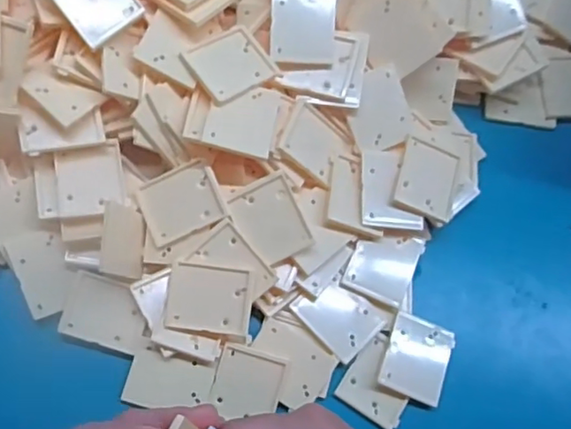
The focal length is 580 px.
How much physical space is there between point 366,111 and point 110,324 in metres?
0.215

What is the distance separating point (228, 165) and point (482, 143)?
0.183m

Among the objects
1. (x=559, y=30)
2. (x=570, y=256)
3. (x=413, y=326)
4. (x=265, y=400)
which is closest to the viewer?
(x=265, y=400)

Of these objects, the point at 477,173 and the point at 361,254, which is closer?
the point at 361,254

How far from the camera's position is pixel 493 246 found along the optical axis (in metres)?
0.413

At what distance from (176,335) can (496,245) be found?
8.90 inches

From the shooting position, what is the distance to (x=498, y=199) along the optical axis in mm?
422

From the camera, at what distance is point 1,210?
1.123 ft

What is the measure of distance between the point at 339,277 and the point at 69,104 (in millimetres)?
199

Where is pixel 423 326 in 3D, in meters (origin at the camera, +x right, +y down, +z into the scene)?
(0.087, 0.074, 0.378)

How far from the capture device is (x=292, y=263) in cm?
36.3

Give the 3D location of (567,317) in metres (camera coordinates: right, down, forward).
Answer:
(0.183, 0.071, 0.402)

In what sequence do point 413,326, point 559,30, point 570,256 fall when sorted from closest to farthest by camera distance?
1. point 413,326
2. point 570,256
3. point 559,30

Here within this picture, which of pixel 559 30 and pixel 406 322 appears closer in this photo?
pixel 406 322

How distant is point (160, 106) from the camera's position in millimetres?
358

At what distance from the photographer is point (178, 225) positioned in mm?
359

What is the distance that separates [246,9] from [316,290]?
0.615 feet

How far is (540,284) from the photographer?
0.408 m

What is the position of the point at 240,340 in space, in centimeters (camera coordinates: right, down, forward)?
(-2.9, 8.0, 35.3)

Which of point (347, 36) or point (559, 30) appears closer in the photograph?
point (347, 36)

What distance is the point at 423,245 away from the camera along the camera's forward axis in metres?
0.393

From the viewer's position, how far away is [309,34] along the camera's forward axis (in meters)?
0.393

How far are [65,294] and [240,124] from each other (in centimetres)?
15.0
